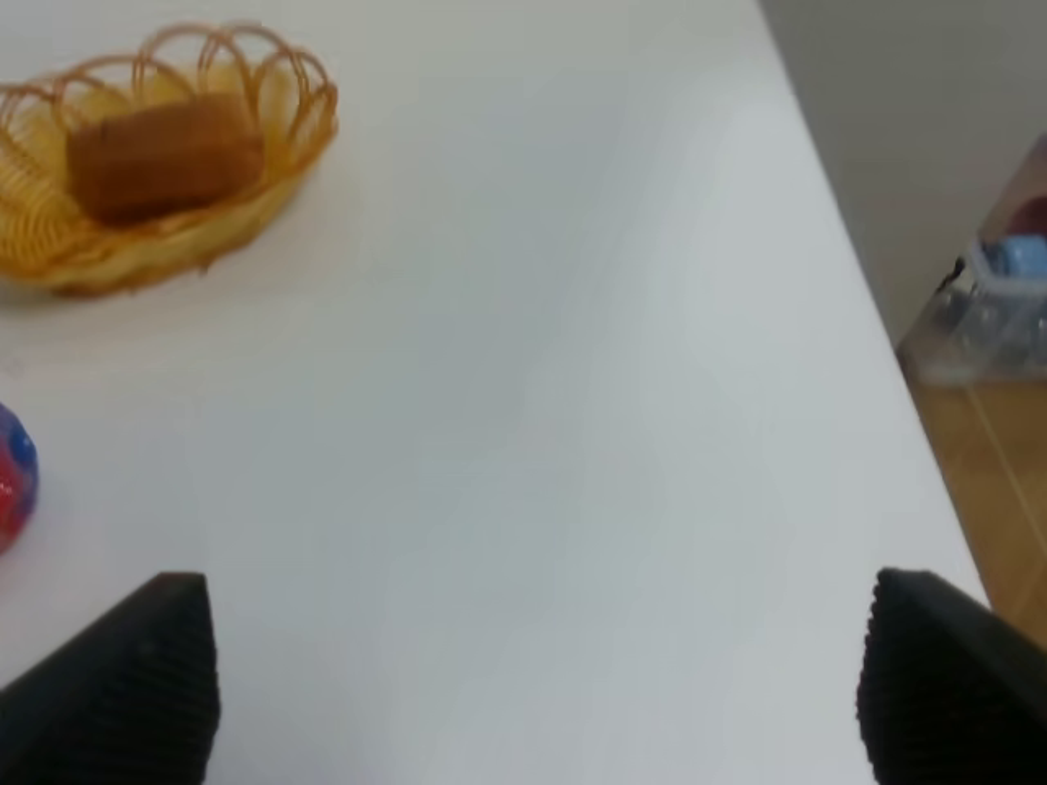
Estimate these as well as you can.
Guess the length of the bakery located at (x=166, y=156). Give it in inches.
approximately 3.1 inches
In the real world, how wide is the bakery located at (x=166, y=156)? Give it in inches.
approximately 1.6 inches
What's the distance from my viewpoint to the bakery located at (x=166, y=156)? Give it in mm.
approximately 399 millimeters
